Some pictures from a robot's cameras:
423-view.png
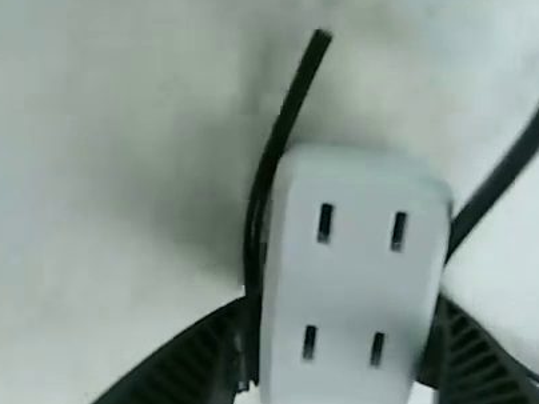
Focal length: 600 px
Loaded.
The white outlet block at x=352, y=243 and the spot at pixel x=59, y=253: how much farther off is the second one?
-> 0.024 metres.
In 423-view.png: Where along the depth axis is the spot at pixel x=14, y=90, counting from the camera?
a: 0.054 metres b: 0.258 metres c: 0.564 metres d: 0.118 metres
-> d
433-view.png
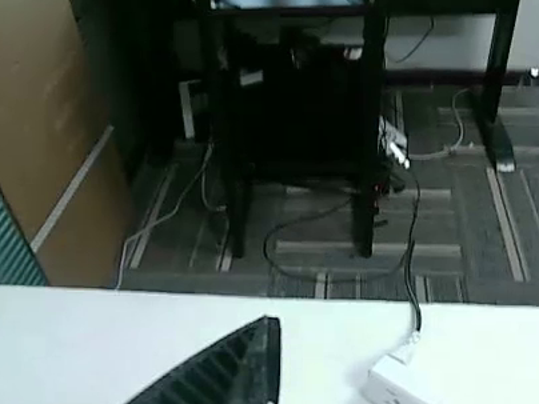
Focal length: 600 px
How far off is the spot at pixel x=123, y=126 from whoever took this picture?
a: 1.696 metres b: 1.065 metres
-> a
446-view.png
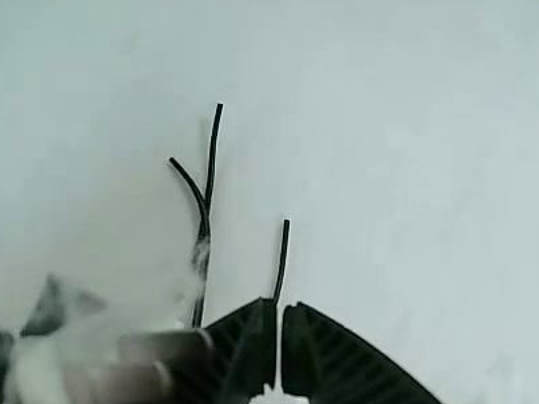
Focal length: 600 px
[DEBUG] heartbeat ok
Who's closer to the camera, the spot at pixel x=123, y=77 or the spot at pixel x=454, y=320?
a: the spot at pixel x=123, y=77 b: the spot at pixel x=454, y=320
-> b
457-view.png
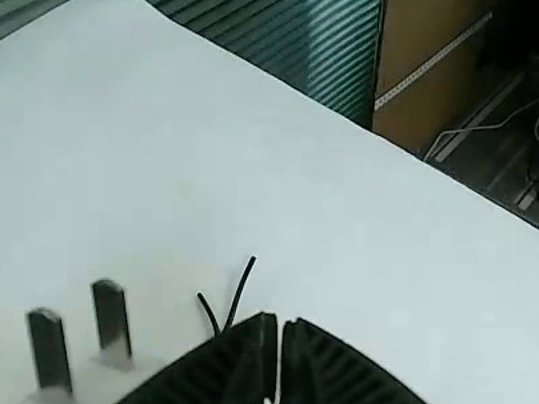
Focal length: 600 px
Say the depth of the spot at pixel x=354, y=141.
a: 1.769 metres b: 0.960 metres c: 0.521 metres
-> c
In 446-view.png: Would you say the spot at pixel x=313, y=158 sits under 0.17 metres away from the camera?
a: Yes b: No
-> b
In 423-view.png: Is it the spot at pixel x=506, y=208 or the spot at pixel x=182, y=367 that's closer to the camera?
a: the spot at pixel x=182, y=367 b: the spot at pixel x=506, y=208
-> a
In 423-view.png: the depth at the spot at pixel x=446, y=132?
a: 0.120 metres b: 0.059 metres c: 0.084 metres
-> a
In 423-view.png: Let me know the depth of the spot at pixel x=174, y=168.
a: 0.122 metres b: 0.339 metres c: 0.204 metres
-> a
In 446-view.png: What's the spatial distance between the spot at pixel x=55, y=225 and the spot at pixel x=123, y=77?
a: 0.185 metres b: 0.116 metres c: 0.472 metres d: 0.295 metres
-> b
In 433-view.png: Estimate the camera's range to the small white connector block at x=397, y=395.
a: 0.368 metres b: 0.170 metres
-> a
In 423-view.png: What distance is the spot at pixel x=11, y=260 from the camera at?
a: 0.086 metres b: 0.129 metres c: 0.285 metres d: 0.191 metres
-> b
